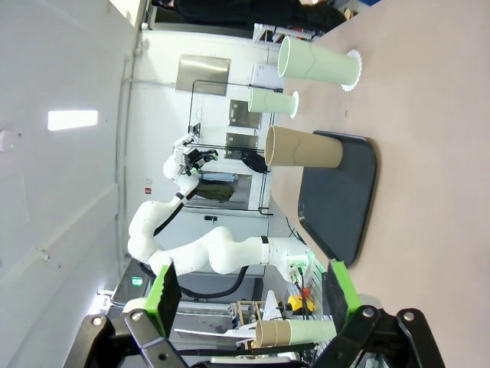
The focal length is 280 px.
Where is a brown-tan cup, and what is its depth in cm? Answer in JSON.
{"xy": [289, 147], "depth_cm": 54.6}
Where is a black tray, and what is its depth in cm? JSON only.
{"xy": [334, 203], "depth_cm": 60.1}
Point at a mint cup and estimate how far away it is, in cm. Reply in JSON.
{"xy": [303, 60], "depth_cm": 48.2}
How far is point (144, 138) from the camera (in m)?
4.165
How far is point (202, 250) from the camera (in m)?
0.999
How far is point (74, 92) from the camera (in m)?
2.385
